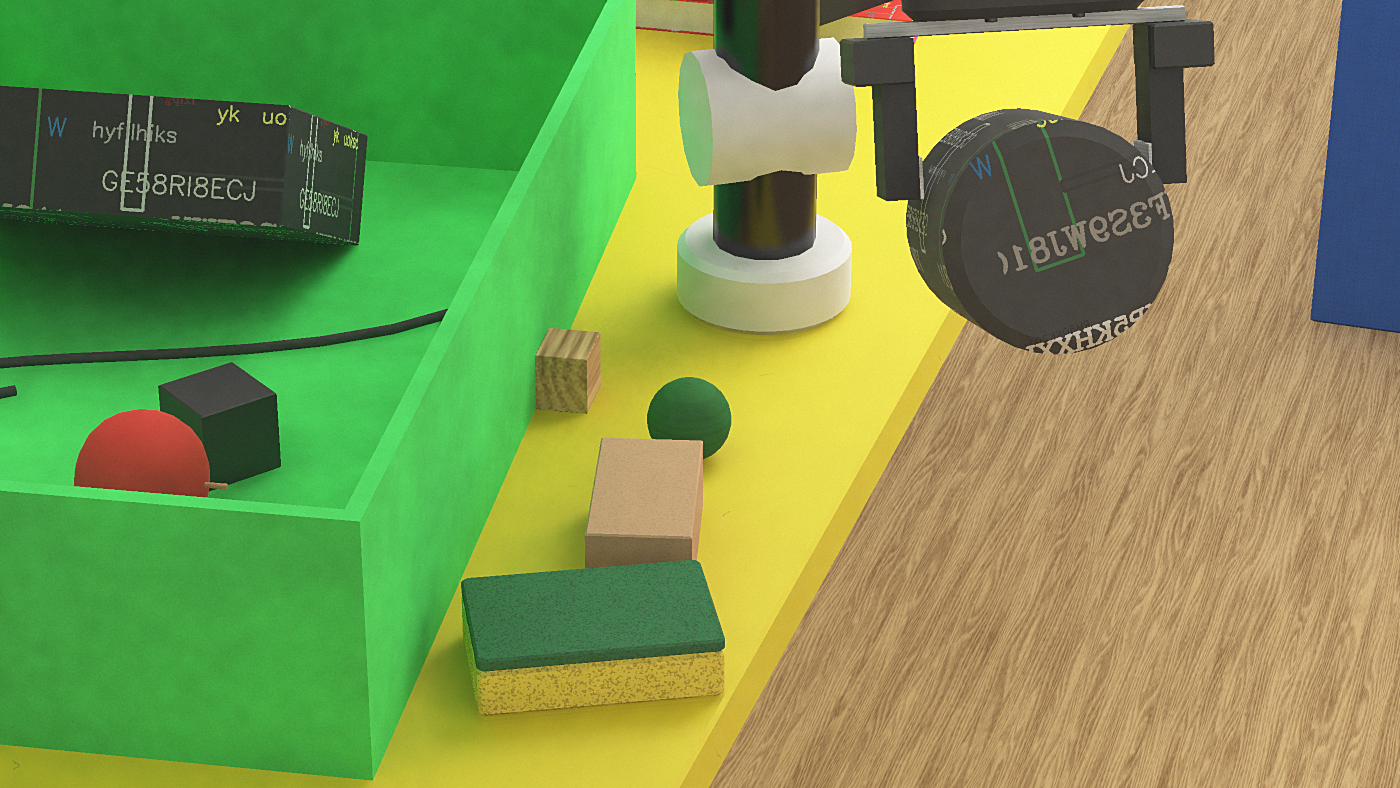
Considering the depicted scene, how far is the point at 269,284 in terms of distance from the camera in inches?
67.94

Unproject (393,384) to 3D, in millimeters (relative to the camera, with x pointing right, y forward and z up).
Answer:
(-150, 1627, 5)

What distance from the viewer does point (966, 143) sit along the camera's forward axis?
127.8cm

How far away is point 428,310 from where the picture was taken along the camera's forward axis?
1.70 m

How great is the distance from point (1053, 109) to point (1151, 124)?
0.66 meters

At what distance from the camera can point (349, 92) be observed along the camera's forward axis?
6.068ft

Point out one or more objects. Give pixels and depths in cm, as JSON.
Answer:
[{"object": "sponge", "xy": [592, 637], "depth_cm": 137.3}, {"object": "box", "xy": [645, 502], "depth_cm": 145.8}]

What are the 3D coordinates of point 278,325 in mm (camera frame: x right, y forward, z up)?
(-214, 1684, 35)

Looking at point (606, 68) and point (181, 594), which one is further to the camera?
point (606, 68)

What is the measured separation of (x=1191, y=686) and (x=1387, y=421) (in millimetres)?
577

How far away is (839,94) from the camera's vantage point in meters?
1.64

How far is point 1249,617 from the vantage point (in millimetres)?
3111

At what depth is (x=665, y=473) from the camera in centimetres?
148.2

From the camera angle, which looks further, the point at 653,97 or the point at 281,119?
the point at 653,97

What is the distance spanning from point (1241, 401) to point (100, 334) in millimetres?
2020

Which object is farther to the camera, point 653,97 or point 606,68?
point 653,97

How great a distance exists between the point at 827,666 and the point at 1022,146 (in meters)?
1.83

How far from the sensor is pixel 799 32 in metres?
1.63
